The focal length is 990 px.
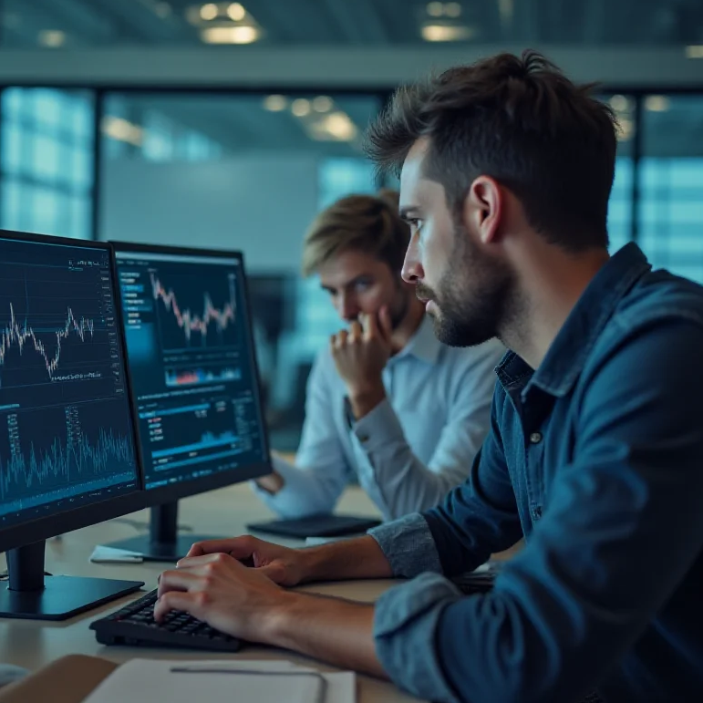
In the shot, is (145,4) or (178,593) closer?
(178,593)

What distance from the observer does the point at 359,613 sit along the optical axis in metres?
1.01

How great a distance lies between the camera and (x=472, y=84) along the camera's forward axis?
1170 mm

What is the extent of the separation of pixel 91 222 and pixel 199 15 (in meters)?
1.26

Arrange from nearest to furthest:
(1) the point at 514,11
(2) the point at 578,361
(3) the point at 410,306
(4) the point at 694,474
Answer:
(4) the point at 694,474 → (2) the point at 578,361 → (3) the point at 410,306 → (1) the point at 514,11

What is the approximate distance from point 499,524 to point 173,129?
16.8ft

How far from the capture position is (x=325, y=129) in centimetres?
595

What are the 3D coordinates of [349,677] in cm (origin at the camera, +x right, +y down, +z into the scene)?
(0, 32, 97)

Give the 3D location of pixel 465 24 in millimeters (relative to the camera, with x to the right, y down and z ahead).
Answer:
(581, -1669, 5058)

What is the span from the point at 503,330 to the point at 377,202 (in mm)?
1257

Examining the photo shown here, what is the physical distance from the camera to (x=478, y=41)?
5.18 meters

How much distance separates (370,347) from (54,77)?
3964 mm

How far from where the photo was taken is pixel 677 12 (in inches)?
195

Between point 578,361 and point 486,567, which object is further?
point 486,567

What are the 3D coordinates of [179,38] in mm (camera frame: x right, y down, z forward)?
(-919, -1667, 5285)

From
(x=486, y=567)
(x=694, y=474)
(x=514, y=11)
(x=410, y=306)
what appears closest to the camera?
(x=694, y=474)

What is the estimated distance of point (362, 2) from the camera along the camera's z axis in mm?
4964

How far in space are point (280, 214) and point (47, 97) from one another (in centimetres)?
151

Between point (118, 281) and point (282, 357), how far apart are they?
13.9ft

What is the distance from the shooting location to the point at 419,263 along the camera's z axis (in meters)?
1.24

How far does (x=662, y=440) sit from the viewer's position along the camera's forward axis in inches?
35.3

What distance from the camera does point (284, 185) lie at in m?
5.34

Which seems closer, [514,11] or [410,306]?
[410,306]
